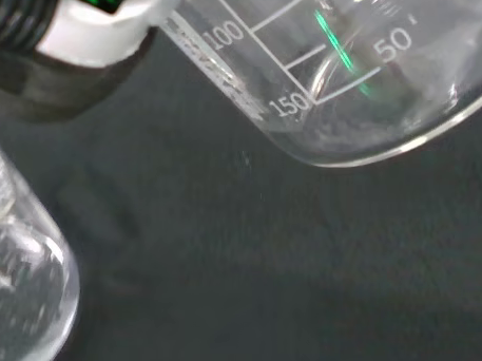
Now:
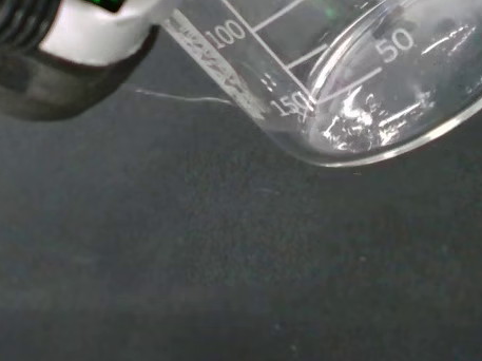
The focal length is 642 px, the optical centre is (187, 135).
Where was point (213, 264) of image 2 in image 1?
[180, 84]
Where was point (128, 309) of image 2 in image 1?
[106, 106]
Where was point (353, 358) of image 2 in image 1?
[280, 151]
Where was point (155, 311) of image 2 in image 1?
[131, 110]
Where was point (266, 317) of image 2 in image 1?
[220, 122]
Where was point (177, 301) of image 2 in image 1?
[149, 105]
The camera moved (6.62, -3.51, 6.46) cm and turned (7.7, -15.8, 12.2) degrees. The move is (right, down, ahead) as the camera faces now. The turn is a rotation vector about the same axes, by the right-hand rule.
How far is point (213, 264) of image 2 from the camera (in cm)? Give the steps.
Same point in image 1: (180, 84)
Lens distortion: small
Corrected for the turn = (180, 84) rotated by (-7.7, 15.8, -12.2) degrees = (358, 153)
Parallax in x = 358 - 213 = 145 px
Pixels from centre = 358 - 187 = 171 px
Depth = (focal length · move right - pixels from centre · move ahead) / parallax = (642 · 6.62 - 171 · 6.46) / 145 = (4250.04 - 1104.66) / 145 = 3145.38 / 145 = 21.7 cm
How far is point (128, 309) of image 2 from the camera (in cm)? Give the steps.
Same point in image 1: (106, 106)
Lens distortion: small
Corrected for the turn = (106, 106) rotated by (-7.7, 15.8, -12.2) degrees = (288, 191)
Parallax in x = 288 - 128 = 160 px
Pixels from centre = 288 - 187 = 101 px
Depth = (focal length · move right - pixels from centre · move ahead) / parallax = (642 · 6.62 - 101 · 6.46) / 160 = (4250.04 - 652.46) / 160 = 3597.58 / 160 = 22.5 cm
